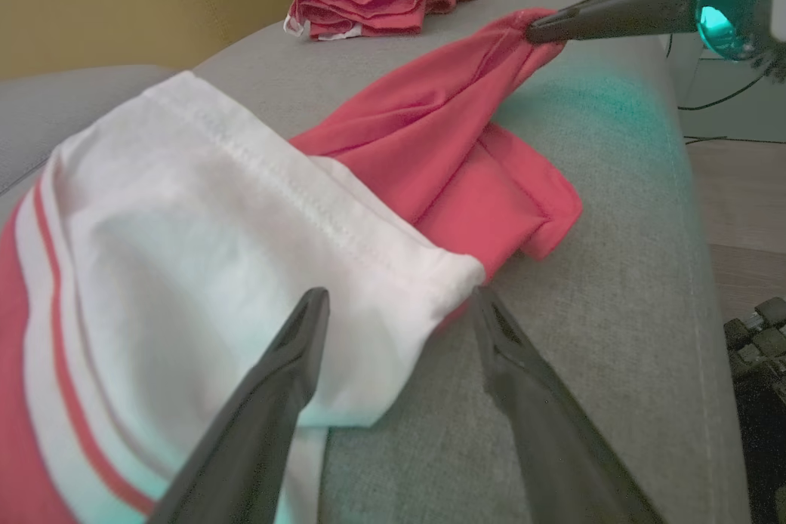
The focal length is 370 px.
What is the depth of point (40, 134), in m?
0.42
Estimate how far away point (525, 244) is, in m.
0.13
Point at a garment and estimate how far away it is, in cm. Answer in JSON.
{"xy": [346, 9], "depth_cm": 30.1}
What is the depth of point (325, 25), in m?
0.32
